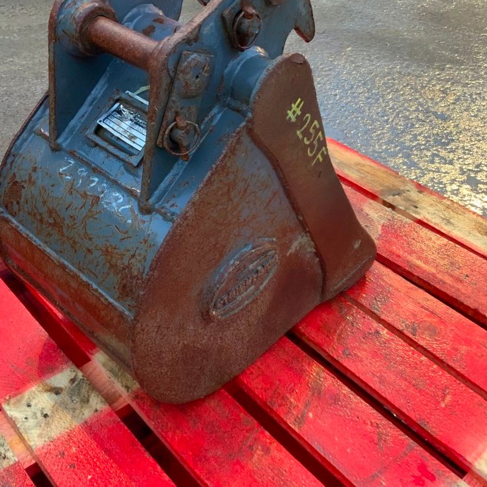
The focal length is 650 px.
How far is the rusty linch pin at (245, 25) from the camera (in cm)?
66.9
